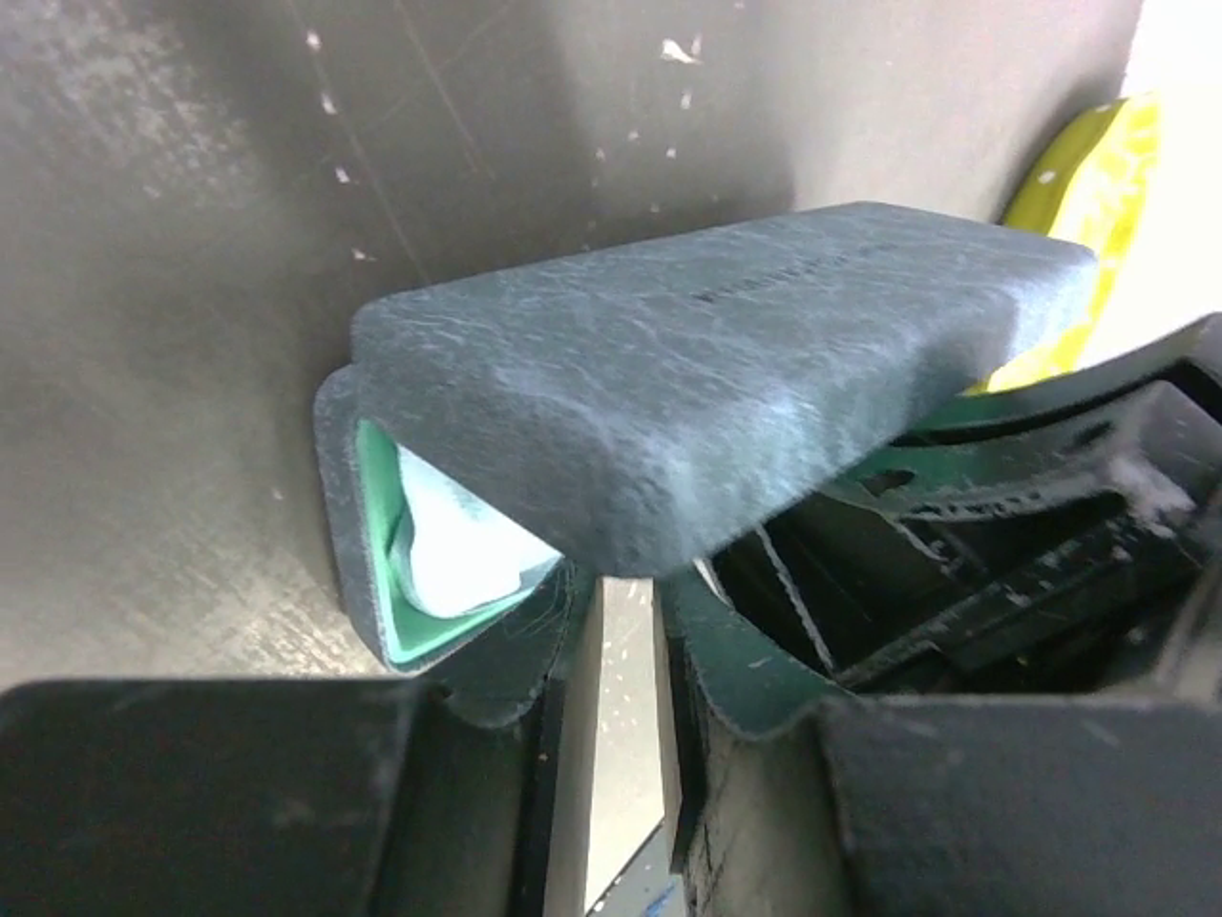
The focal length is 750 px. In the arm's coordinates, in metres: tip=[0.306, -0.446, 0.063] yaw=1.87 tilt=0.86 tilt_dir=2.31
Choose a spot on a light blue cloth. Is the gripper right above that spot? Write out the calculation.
Light blue cloth: at (464, 558)
Going straight down, the gripper lands at: (488, 473)
Offset right in the image ≈ -0.019 m
Offset up in the image ≈ -0.006 m
Image right, in the arm's axes = (cos(yaw), sin(yaw)) = (cos(1.87), sin(1.87)) = (-0.295, 0.956)
Image up, in the arm's axes = (-sin(yaw), cos(yaw)) = (-0.956, -0.295)
Move = offset right * image right + offset up * image up = -0.019 * (-0.295, 0.956) + (-0.006) * (-0.956, -0.295) = (0.011, -0.016) m
Target = tip + move = (0.306, -0.446) + (0.011, -0.016) = (0.317, -0.462) m
Length of the move = sqrt(0.011^2 + (-0.016)^2) = 0.019 m
Lined up (within 0.02 m)? 0.019 < 0.02, so yes
